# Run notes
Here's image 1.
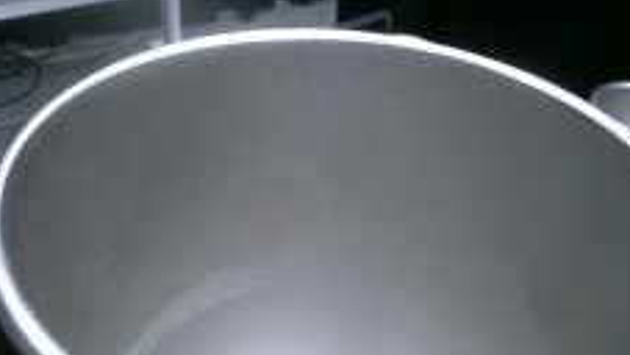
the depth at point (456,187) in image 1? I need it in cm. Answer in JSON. {"result_cm": 9.8}
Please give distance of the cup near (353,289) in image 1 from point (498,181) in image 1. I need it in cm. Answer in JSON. {"result_cm": 4.0}
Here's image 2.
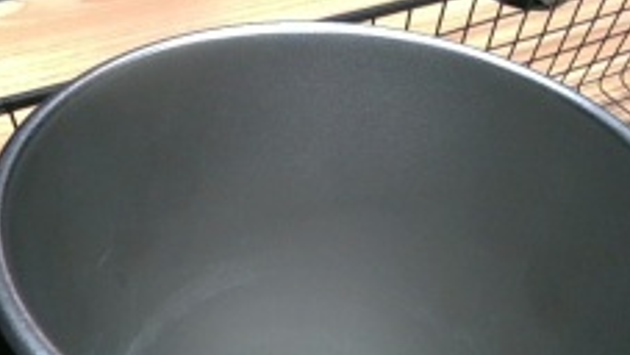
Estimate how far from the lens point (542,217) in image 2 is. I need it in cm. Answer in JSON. {"result_cm": 9.1}
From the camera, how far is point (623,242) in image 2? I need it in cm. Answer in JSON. {"result_cm": 7.8}
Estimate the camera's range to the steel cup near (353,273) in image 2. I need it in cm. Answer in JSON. {"result_cm": 12.0}
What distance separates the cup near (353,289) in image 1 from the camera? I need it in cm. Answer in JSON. {"result_cm": 12.1}
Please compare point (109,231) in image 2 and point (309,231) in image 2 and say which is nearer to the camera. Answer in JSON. {"result": "point (109,231) in image 2"}
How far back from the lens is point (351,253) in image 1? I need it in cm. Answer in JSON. {"result_cm": 11.5}
